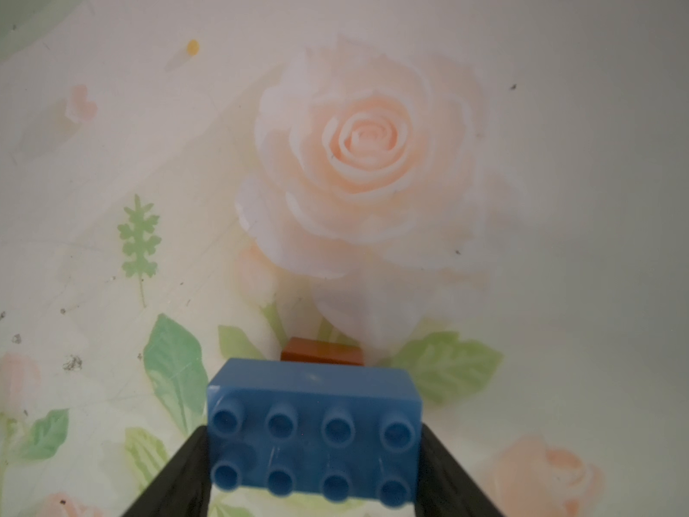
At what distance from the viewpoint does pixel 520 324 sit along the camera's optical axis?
0.13 metres

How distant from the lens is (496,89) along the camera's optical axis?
0.414 feet

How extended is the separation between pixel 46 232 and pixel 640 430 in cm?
27.5

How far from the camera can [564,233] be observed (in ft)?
0.41

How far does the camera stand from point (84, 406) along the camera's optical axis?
12.8 centimetres

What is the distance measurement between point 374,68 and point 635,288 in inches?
5.16

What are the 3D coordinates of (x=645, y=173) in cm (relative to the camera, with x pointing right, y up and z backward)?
(11.3, 3.0, -12.6)

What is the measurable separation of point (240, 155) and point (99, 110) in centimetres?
7.3

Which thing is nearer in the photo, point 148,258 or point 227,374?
point 227,374

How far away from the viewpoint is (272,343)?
0.418 feet

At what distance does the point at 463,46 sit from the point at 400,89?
2.8 centimetres

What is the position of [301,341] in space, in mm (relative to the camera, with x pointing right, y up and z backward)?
(-20, -34, -125)

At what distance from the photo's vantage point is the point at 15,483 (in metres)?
0.13

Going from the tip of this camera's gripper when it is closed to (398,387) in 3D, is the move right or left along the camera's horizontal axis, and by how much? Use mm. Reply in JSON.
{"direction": "right", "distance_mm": 27}

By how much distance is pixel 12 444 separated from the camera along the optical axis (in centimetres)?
12.9

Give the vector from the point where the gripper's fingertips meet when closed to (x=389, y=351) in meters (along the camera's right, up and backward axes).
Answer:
(0.029, 0.016, -0.035)

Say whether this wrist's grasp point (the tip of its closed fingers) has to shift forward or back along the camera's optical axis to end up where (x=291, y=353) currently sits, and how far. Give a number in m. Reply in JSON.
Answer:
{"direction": "forward", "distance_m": 0.023}

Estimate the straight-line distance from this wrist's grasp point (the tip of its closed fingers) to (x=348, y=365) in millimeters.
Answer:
25

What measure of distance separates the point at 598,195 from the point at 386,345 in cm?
9.9

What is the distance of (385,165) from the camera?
127 millimetres

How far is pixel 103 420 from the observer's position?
5.05 inches

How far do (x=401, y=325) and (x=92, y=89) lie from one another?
177mm

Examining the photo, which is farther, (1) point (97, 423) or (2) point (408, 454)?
(1) point (97, 423)

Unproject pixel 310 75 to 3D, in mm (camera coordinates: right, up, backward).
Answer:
(-16, 73, -126)

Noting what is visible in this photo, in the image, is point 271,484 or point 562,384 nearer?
point 271,484
